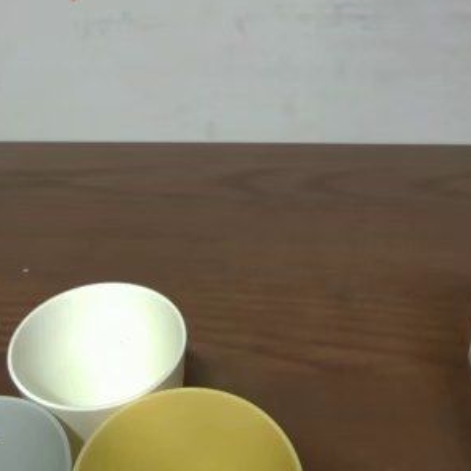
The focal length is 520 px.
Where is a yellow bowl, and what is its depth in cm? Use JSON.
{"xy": [188, 452], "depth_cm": 20.5}
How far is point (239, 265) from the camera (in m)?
0.41
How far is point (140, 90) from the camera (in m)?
0.60
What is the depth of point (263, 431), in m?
0.19
